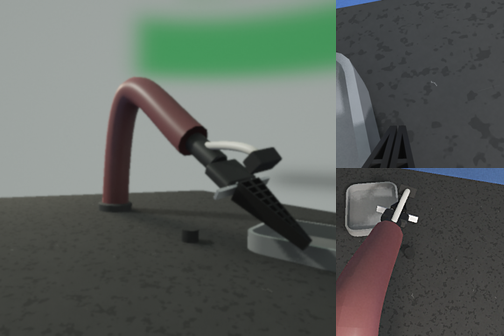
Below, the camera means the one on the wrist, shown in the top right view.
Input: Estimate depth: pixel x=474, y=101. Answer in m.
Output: 0.150 m
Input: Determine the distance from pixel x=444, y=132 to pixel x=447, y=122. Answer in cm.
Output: 0.7 cm
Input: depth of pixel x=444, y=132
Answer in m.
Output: 0.141 m
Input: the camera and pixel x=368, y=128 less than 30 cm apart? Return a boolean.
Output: true
